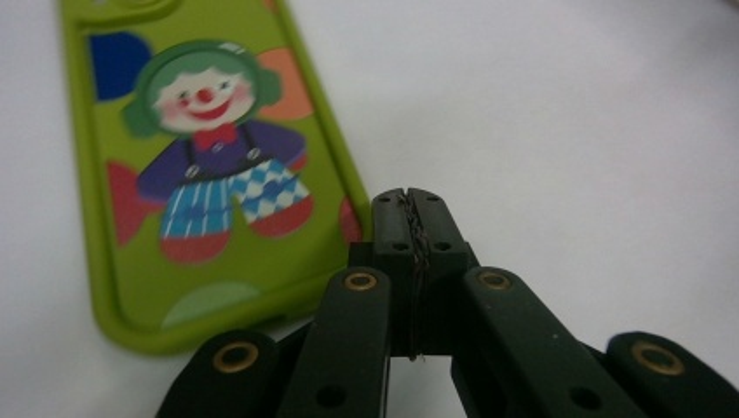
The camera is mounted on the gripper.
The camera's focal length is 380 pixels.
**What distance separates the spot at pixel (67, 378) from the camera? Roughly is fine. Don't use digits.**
ten centimetres

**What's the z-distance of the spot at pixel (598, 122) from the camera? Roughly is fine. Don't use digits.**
fourteen centimetres

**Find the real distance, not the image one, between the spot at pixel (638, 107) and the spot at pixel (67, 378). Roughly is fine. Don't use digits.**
twenty-one centimetres

